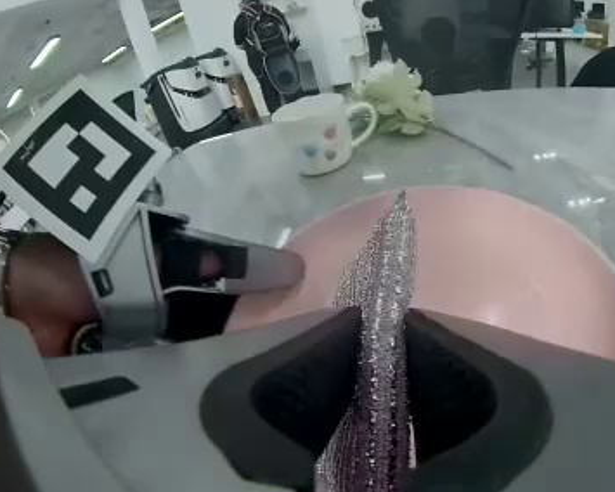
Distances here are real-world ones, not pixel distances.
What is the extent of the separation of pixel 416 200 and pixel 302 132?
16.9 cm

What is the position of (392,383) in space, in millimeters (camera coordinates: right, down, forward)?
(30, 56, 99)

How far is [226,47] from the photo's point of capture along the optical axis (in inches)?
121.13

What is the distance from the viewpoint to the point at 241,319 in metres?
0.195

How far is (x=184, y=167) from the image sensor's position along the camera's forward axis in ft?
1.935

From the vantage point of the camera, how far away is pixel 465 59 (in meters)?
0.551

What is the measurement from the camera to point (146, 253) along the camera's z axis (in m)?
0.122

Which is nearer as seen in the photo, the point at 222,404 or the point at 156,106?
the point at 222,404

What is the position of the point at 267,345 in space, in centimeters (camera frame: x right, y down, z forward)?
(-1.2, 2.9, 7.9)

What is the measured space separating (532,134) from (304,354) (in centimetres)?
38.6

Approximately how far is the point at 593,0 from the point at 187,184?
6.307 meters

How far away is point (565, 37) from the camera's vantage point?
2.131 feet

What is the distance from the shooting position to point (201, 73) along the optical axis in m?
2.941

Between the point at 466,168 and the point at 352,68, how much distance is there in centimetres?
350.0

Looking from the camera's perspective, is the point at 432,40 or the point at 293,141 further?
the point at 432,40

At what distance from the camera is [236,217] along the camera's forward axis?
35.2cm

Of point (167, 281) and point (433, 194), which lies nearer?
point (167, 281)

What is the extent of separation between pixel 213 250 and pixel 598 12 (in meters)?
6.284

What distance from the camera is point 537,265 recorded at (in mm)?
141

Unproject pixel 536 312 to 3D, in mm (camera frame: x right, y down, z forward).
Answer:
(143, 53, 133)

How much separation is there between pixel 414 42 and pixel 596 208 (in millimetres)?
645

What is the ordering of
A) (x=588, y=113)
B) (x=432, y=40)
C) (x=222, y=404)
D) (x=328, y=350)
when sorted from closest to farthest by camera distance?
1. (x=222, y=404)
2. (x=328, y=350)
3. (x=588, y=113)
4. (x=432, y=40)

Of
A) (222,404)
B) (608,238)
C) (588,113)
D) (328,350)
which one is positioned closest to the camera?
(222,404)
